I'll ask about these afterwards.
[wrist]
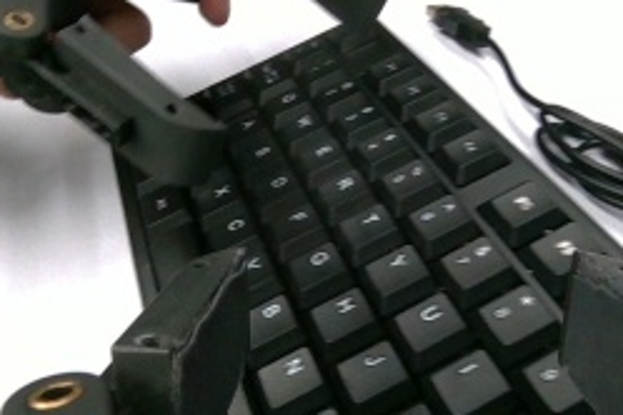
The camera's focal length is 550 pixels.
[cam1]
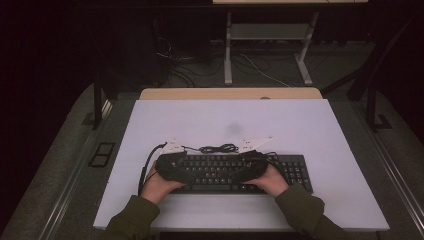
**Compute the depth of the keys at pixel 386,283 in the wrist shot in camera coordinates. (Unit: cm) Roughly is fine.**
15cm

